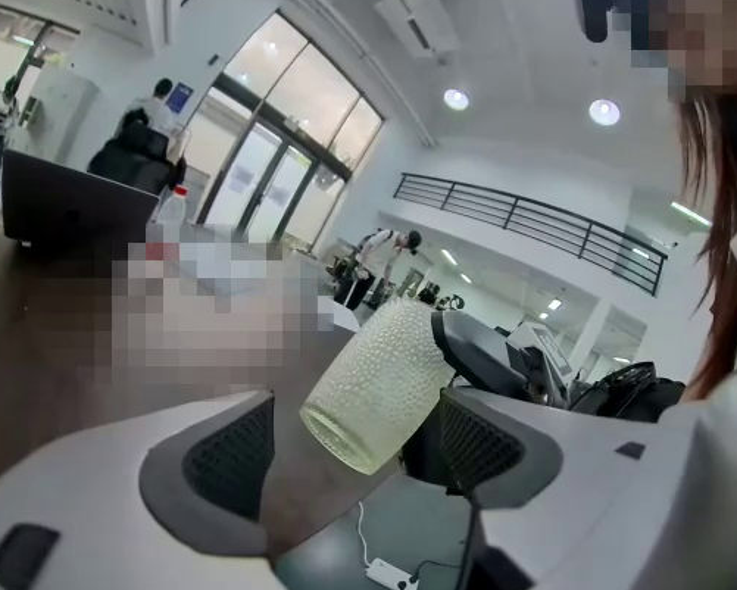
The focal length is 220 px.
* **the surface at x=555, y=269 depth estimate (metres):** 3.32
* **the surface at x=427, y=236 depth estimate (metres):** 5.38
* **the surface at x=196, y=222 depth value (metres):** 3.15
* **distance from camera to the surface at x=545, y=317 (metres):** 4.96
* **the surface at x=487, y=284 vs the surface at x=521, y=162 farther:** surface at x=487, y=284
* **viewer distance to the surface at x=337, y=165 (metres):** 4.42
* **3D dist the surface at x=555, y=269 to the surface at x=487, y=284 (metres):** 2.36
